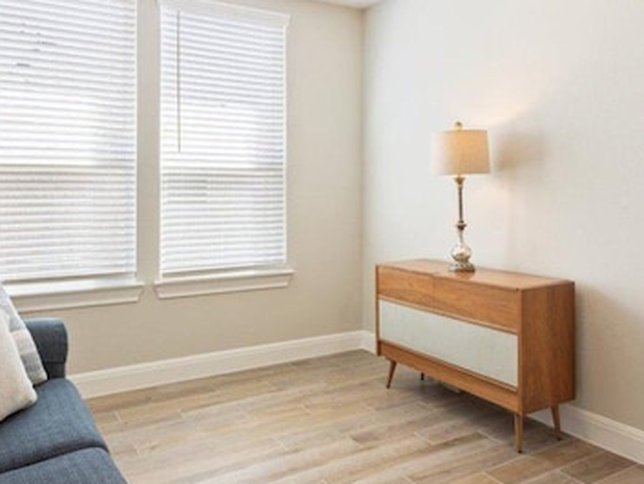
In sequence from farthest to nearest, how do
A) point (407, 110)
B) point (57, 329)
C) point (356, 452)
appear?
point (407, 110)
point (356, 452)
point (57, 329)

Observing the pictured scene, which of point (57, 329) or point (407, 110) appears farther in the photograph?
point (407, 110)

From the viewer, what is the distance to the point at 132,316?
3.64 m

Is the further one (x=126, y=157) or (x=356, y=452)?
(x=126, y=157)

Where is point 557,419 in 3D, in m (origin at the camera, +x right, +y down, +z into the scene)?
(1.15, 0.86, 2.82)

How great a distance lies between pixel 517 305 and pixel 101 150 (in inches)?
100

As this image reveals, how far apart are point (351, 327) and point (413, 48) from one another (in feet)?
6.99

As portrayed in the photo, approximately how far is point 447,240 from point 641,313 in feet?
4.31

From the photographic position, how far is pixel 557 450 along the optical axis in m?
2.74

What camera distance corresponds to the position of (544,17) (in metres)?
2.88

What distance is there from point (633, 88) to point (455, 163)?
3.05ft

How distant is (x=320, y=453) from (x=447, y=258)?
1520 millimetres

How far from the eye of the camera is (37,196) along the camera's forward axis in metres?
3.33

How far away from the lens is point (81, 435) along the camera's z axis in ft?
5.87

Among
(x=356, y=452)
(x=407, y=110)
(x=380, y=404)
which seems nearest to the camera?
(x=356, y=452)

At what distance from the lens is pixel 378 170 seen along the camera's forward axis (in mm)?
4275

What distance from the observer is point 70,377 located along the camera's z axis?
345 centimetres

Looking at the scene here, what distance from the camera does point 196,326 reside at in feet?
12.7

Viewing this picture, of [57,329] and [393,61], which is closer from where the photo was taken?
[57,329]

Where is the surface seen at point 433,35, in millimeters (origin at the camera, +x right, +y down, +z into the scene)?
(737, -1364, 3658)

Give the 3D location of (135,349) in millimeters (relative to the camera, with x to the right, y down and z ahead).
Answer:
(-1157, 662, 3673)

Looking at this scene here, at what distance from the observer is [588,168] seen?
8.91 ft

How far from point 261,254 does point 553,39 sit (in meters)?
2.34
